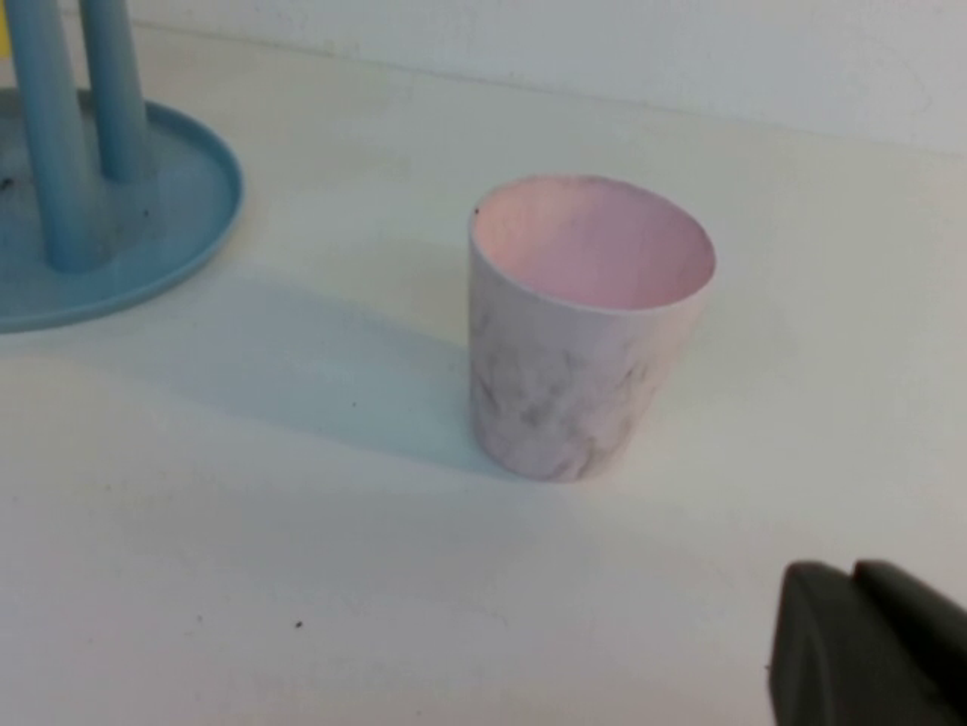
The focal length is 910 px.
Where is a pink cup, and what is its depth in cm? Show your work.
Location: (593, 271)
Endpoints: (593, 177), (593, 474)
Size in pixels = 474 - 177 = 297 px
Real size ≈ 9.9 cm
Depth = focal length × real size / size in pixels = 910 × 9.9 / 297 = 30.3 cm
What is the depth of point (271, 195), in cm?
42.9
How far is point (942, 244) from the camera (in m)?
0.48
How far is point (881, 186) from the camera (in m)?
0.52
